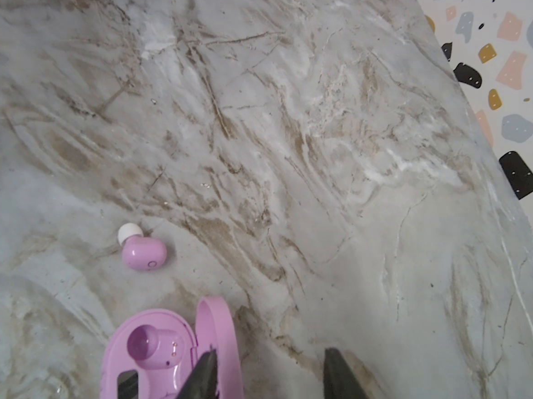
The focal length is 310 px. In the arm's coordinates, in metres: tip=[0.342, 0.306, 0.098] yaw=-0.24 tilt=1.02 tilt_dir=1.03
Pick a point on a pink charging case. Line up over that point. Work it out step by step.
Pink charging case: pixel (155, 347)
Where the gripper would land: (233, 367)
Error right in the picture: about -0.026 m
Error up in the picture: about 0.008 m
Picture right, in the arm's axes = (cos(yaw), sin(yaw)) = (cos(-0.24), sin(-0.24)) = (0.971, -0.238)
Picture up, in the arm's axes = (-sin(yaw), cos(yaw)) = (0.238, 0.971)
Move = error right * picture right + error up * picture up = -0.026 * (0.971, -0.238) + 0.008 * (0.238, 0.971) = (-0.023, 0.014) m
Goal = tip + move = (0.342, 0.306) + (-0.023, 0.014) = (0.319, 0.320) m
Length of the move = sqrt((-0.023)^2 + 0.014^2) = 0.027 m
Lined up before moving (within 0.02 m)? 0.027 >= 0.02, so no
